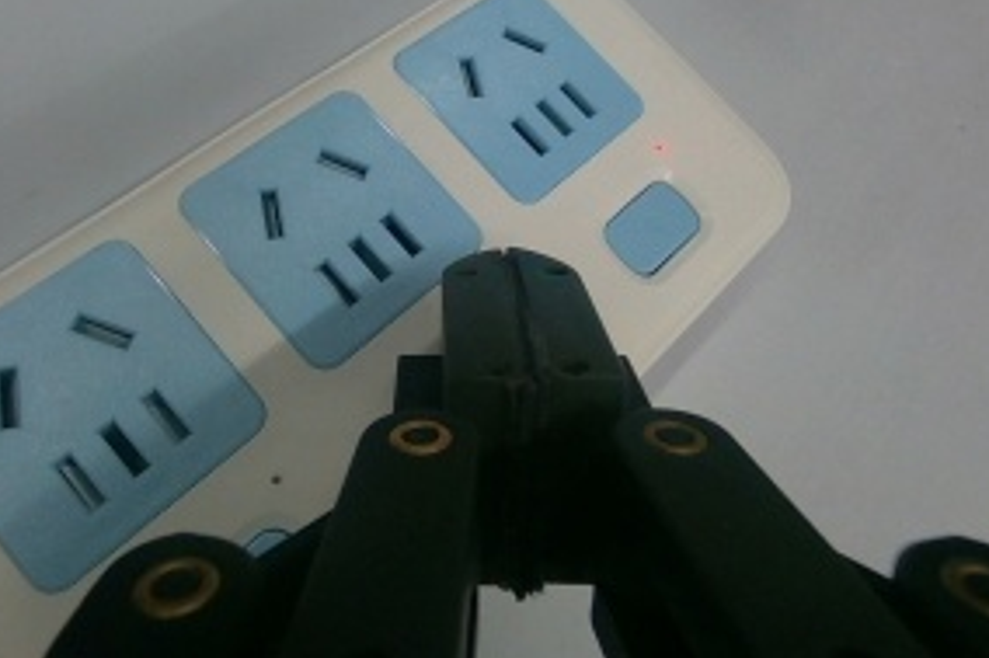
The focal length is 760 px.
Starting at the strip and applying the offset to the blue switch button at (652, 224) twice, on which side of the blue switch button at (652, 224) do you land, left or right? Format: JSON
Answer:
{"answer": "right"}
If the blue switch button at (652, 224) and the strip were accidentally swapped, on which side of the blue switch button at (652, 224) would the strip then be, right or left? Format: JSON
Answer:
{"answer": "right"}
